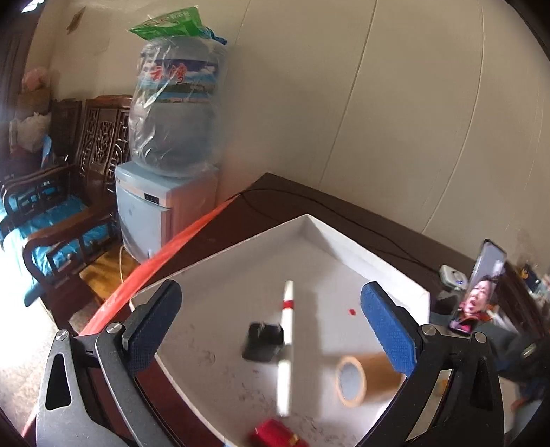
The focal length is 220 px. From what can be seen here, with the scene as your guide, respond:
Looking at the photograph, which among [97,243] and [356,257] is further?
[97,243]

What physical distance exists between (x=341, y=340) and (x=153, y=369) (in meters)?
0.20

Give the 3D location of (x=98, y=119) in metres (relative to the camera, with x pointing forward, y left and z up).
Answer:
(0.688, 0.844, 0.506)

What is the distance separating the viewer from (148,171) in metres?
0.51

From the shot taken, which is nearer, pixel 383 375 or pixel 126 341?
pixel 126 341

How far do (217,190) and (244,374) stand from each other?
666mm

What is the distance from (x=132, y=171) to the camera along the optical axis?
0.51 m

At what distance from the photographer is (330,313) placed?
0.799 ft

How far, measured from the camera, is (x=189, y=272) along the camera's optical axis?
0.20m

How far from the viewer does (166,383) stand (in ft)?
0.42

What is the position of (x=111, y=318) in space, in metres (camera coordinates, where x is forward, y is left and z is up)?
(0.154, 0.162, -0.095)

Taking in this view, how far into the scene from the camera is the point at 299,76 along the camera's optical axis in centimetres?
51.6

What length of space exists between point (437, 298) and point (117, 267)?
926 millimetres

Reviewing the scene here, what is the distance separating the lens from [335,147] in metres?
0.58

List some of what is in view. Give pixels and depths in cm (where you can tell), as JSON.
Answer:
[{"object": "white marker", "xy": [286, 350]}, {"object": "white tray", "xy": [320, 273], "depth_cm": 30.4}, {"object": "black plug", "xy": [263, 341], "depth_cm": 15.1}]

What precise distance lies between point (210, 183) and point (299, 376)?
59.5cm

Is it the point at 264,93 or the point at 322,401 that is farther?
the point at 264,93

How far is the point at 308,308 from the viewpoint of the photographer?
24.3cm
